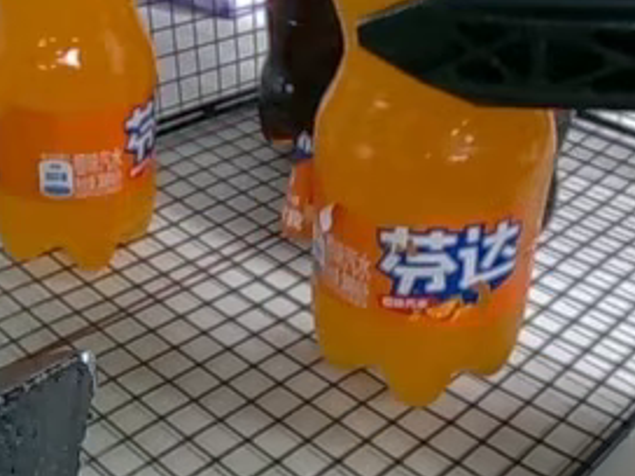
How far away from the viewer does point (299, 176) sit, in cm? 36.8
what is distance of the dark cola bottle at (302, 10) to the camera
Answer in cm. 39.8
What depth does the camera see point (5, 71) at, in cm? 31.4
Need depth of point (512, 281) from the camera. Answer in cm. 26.7
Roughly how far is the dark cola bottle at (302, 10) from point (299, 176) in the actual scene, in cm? 7.8
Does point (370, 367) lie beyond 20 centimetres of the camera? yes
